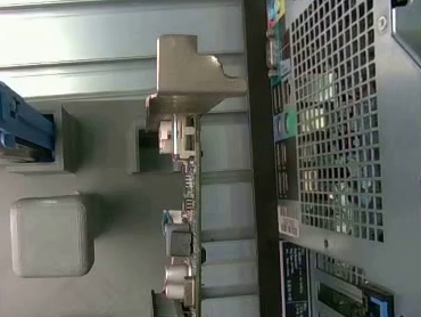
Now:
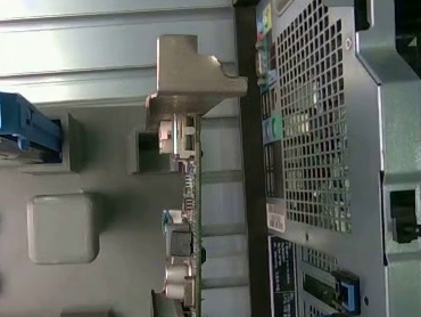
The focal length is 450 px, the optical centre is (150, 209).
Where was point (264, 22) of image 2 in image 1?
[276, 8]
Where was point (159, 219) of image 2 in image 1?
[159, 221]
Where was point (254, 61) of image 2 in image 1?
[265, 50]
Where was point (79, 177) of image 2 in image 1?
[74, 177]
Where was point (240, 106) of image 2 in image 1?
[249, 100]
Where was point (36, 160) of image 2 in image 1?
[27, 158]
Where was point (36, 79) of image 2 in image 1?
[29, 71]
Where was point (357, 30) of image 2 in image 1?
[394, 6]
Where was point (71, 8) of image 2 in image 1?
out of view
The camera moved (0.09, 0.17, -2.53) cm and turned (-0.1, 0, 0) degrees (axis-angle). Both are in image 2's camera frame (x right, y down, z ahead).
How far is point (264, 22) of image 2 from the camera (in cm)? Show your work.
Match in image 1: (276, 8)
Lens distortion: small
Corrected for the turn = (276, 8) rotated by (0.1, 0, 0) degrees = (276, 7)
Parallax in y = 7 − 22 = -15 px
Pixels from centre = 7 − 209 = -202 px
Depth = (focal length × move down − pixels from centre × move ahead) ÷ parallax = (450 × 0.17 − (-202) × (-2.53)) ÷ (-15) = (76.5 − 511.06) ÷ (-15) = -434.56 ÷ (-15) = 29.0 cm
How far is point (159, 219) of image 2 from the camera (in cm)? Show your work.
Match in image 1: (159, 221)
Lens distortion: small
Corrected for the turn = (159, 221) rotated by (0.1, 0, 0) degrees = (159, 220)
Parallax in y = 220 − 219 = 1 px, too small to triangulate
Estimated depth ≈ 32.8 cm
